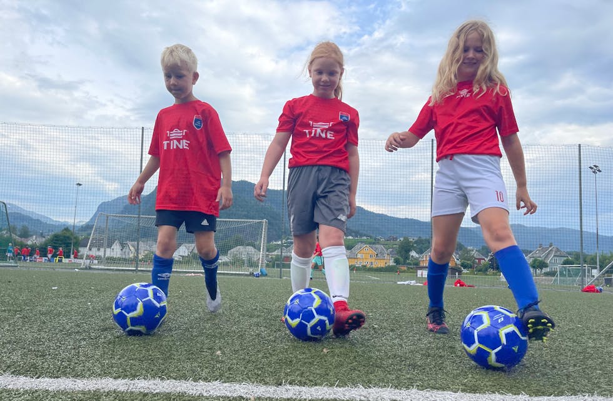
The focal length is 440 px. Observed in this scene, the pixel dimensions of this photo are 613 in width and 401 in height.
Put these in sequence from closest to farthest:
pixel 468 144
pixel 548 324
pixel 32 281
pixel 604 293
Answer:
pixel 548 324, pixel 468 144, pixel 32 281, pixel 604 293

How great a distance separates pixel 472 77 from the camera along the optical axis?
2654 millimetres

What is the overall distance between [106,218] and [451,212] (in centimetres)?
1248

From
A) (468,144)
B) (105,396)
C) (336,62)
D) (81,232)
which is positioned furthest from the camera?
(81,232)

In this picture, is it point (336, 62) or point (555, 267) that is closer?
point (336, 62)

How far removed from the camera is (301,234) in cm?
290

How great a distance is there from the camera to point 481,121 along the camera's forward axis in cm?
249

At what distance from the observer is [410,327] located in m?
2.92

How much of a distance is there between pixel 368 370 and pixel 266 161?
169cm

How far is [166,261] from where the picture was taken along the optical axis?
3.01m

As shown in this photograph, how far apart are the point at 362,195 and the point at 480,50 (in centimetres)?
873

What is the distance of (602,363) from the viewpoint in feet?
6.83

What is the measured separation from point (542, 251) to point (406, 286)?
157 inches

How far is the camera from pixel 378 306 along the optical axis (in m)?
4.27

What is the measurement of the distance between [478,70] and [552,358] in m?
1.58

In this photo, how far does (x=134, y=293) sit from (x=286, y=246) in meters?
9.82

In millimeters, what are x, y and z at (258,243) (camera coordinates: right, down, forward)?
(-1460, 1298, 13484)

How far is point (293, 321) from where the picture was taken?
2.30m

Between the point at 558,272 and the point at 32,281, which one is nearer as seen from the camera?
the point at 32,281

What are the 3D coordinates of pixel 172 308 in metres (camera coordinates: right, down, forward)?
(-1.09, 0.88, 3.62)

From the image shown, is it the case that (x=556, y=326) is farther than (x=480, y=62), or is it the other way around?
(x=556, y=326)

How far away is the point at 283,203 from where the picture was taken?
11.6 meters

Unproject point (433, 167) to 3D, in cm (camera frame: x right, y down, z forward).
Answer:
(322, -83, 1125)
